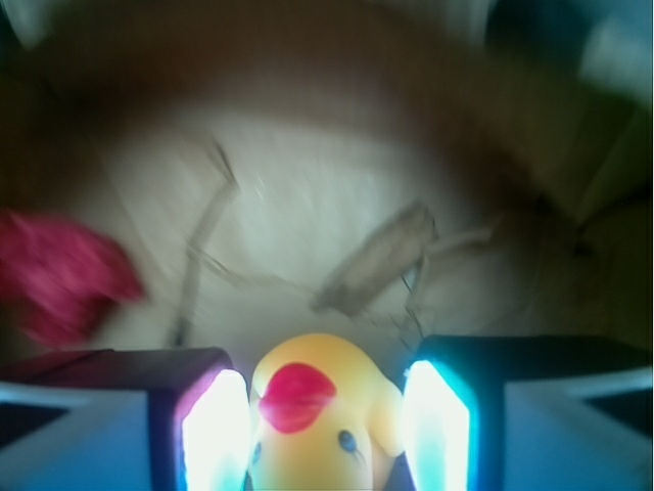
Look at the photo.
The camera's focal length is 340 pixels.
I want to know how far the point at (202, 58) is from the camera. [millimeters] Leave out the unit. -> 142
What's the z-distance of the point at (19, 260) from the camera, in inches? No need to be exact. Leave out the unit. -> 5
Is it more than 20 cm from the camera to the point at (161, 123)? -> no
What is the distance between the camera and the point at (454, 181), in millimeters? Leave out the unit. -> 150
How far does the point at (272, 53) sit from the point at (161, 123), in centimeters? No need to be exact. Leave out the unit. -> 6
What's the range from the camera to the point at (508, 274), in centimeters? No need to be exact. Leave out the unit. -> 15
